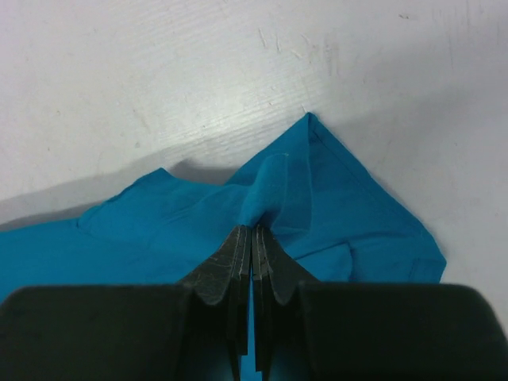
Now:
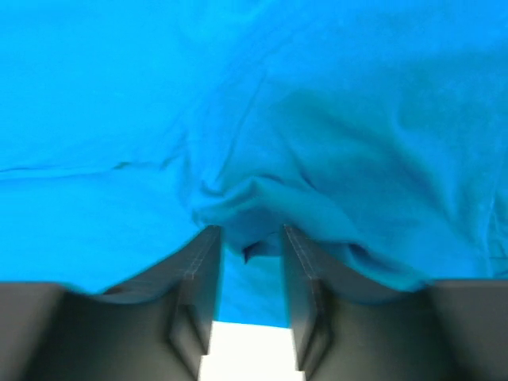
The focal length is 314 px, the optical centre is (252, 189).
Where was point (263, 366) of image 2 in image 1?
out of view
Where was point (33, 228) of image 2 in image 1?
out of view
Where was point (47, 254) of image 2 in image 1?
out of view
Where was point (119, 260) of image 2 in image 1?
out of view
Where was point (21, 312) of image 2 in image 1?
on the gripper
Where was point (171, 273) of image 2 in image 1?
on the gripper
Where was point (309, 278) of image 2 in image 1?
on the gripper
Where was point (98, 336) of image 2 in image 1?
on the gripper
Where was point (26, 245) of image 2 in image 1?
out of view
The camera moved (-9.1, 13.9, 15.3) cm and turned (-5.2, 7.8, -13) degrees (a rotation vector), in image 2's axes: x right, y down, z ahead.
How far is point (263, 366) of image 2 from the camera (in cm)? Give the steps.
In image 1: out of view, so can't triangulate
Estimated depth: about 22.0 cm
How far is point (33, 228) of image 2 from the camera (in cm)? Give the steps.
In image 1: out of view, so can't triangulate
Estimated depth: about 20.6 cm
